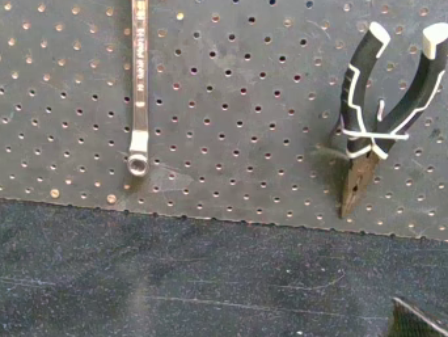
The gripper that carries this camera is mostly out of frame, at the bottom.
- can u tell if the wrench at <139, 58> is left or right of gripper
- Hmm, left.
- What is the vertical displacement of the wrench at <139, 58> from the gripper axis in the tool frame?
- A correction of 0.007m up.
- How far ahead along the tool axis is the wrench at <139, 58> from the TCP?
- Approximately 0.250m.
